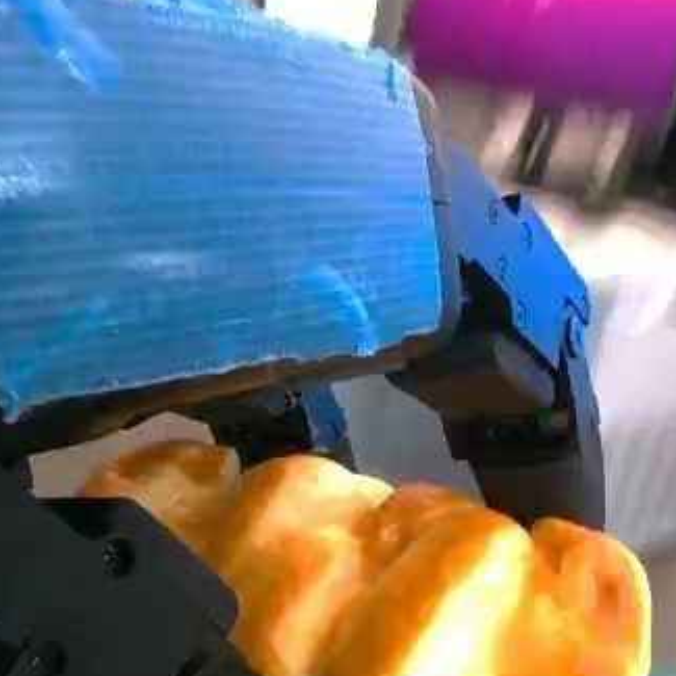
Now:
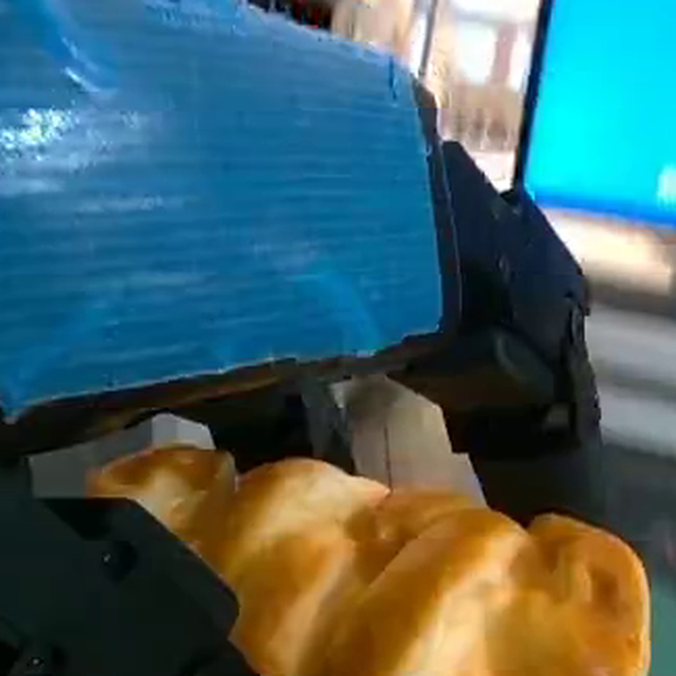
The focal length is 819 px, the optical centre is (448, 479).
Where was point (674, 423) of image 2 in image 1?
out of view
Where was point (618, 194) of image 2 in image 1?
out of view
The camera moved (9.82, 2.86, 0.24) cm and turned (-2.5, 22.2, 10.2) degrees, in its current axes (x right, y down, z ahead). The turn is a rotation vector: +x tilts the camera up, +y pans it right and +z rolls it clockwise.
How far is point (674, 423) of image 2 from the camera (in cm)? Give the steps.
Match in image 1: out of view, so can't triangulate
Estimated depth ≈ 97.4 cm
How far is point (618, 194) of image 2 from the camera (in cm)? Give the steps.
Match in image 1: out of view, so can't triangulate
Estimated depth ≈ 108.2 cm
